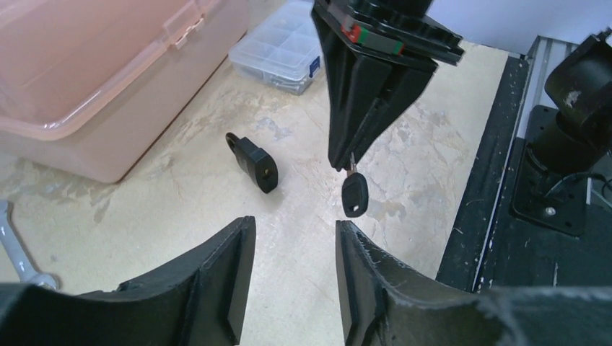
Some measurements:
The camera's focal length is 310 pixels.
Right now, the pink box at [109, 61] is 310 mm from the gripper tips.
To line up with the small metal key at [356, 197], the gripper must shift right.
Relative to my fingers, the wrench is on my left.
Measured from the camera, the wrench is 324 mm away.
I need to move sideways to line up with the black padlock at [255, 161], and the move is 51 mm left.
